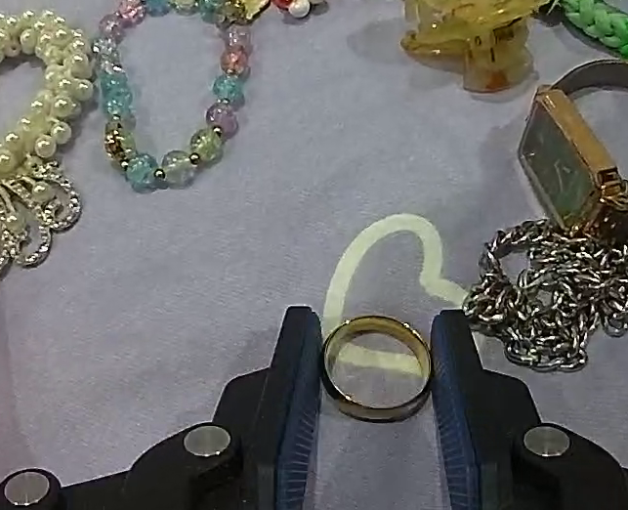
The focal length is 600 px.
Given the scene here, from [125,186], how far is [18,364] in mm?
52

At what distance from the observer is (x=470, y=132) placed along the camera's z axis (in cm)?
15.1

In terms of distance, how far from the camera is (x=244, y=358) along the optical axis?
0.127 metres

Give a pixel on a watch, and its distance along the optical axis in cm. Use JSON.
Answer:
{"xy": [564, 156], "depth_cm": 13.1}

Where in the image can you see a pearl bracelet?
[6,101]

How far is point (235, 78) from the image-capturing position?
159 millimetres

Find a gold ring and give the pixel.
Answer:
[374, 409]

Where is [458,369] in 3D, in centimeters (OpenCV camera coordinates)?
(2.4, 2.0, 10.1)

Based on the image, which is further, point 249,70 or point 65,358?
point 249,70

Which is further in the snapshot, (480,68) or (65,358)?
(480,68)

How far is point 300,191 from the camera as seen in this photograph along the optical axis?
0.145 meters

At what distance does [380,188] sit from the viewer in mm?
144

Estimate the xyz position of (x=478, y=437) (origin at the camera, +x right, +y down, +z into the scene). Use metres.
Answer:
(0.024, 0.028, 0.085)

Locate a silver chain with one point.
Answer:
(557, 286)

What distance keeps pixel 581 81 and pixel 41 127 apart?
0.494ft

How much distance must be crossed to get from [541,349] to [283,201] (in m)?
0.069

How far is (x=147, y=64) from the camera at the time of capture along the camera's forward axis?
163mm

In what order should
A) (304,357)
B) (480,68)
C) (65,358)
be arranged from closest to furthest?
(304,357) < (65,358) < (480,68)

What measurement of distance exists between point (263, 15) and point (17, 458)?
5.43 inches

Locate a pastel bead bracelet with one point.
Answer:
[172,80]

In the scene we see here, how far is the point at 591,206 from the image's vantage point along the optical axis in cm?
12.6

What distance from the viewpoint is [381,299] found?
0.131 m
